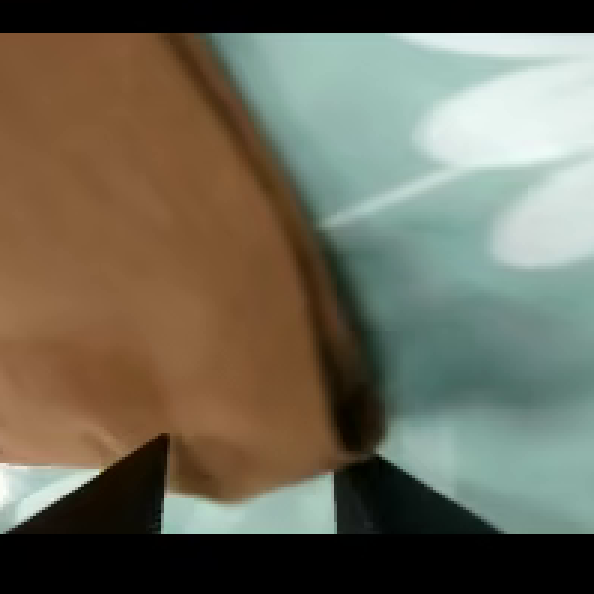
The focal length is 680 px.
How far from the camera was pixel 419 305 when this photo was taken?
155 mm

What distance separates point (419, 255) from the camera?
0.147m

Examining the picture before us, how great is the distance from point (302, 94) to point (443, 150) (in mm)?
29

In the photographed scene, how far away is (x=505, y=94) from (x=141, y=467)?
113 millimetres

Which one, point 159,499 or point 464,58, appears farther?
point 159,499

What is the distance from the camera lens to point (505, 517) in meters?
0.186

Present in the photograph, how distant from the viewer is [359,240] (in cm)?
15.0

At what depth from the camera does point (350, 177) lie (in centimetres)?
14.2

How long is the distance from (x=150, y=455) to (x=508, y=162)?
108mm

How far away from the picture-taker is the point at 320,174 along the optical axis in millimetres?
144

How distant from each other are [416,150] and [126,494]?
93mm

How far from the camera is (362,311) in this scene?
6.37 inches

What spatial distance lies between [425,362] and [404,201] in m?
0.043

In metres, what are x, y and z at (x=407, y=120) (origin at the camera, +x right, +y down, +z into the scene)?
(0.020, -0.032, 0.129)

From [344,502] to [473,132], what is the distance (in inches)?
4.01

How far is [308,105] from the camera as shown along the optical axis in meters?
0.135

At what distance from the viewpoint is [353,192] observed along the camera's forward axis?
143 millimetres

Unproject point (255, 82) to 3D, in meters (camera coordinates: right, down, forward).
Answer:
(-0.008, -0.043, 0.137)

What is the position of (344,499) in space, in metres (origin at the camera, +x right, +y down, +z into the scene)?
(0.013, 0.054, 0.181)
